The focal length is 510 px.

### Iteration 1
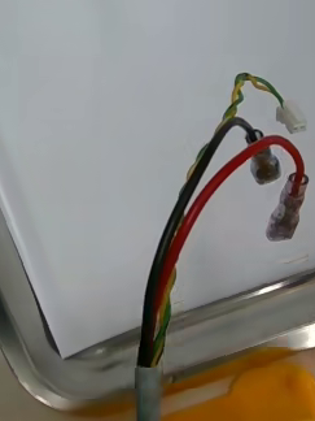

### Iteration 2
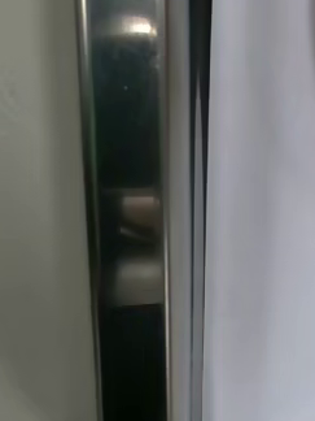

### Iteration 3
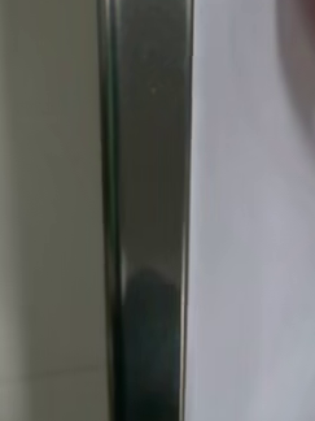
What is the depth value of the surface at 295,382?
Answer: Somewhere near 0.153 meters.
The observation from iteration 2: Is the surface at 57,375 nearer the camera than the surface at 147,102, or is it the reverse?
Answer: The nearer one is the surface at 147,102.
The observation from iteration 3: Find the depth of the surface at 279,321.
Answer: Its depth is about 0.145 meters.
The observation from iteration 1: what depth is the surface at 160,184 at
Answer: Estimated at 0.248 meters.
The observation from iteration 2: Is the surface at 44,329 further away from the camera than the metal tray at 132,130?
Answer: yes
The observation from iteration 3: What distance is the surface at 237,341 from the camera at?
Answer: Close to 0.143 meters.
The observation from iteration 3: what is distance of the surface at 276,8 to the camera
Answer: The depth is 0.119 meters.
